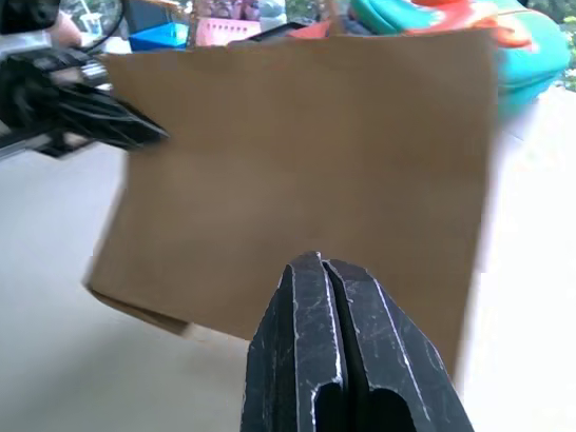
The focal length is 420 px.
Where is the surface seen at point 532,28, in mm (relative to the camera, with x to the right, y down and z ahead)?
(263, -202, 443)

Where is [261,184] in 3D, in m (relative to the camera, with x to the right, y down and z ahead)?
(-0.013, -0.015, 0.200)

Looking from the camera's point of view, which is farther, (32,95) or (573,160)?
(573,160)

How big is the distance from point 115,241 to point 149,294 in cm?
4.2

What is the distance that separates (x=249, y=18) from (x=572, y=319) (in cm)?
97.9

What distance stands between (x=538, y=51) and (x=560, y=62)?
0.07 metres

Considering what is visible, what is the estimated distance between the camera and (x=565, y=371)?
9.80 inches

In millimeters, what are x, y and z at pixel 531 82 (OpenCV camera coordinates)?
(269, -148, 456)

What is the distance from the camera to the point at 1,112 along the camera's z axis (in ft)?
0.86

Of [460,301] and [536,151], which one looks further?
[536,151]

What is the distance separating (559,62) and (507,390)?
0.41 m

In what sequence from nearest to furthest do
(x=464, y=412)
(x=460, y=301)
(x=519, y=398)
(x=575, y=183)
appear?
(x=464, y=412) < (x=460, y=301) < (x=519, y=398) < (x=575, y=183)

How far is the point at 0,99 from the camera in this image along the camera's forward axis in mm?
257

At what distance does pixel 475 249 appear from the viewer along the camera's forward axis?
0.491 ft

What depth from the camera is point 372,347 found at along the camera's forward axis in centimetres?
6.3

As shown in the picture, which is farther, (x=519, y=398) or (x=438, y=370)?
(x=519, y=398)

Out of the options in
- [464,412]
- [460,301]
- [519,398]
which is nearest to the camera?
[464,412]

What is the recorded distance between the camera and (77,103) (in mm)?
241

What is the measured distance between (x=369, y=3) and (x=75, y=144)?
1.302 ft

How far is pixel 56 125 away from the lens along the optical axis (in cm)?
24.8

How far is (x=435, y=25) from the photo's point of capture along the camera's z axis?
1.497 feet

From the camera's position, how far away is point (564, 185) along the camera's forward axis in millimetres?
387
